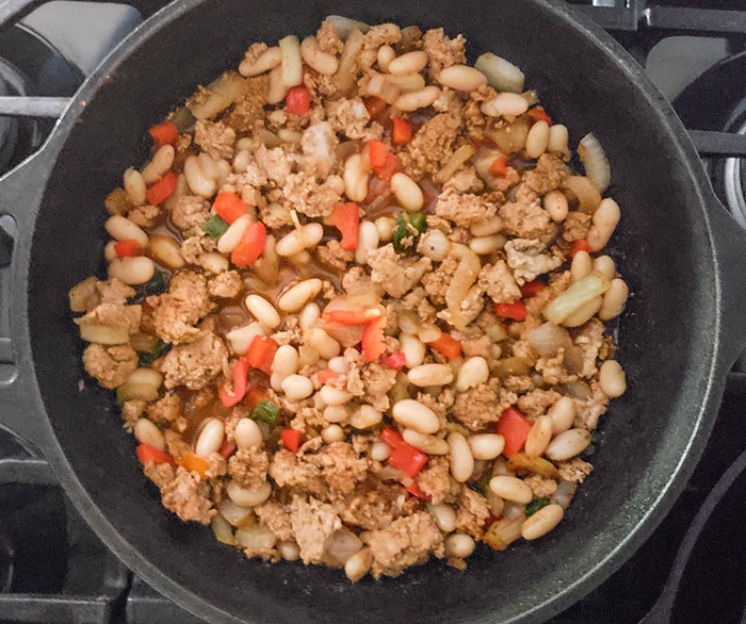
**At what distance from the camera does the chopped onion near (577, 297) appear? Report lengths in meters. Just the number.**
0.420

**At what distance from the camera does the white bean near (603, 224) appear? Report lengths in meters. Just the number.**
0.422

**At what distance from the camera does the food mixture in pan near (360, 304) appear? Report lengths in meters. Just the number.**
0.417

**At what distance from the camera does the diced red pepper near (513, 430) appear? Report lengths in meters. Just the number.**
0.425

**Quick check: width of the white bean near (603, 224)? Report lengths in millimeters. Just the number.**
9

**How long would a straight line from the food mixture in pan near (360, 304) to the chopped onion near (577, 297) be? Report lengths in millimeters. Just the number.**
83

